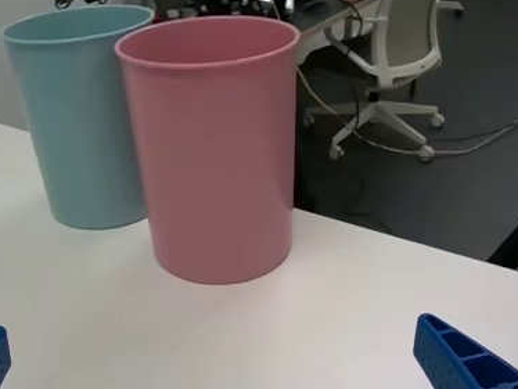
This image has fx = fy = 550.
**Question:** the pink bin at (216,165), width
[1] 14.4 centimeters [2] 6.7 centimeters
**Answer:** 1

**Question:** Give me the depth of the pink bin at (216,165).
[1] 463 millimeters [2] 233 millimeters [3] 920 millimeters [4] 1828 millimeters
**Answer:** 1

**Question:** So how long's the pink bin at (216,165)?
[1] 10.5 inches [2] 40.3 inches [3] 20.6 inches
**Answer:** 1

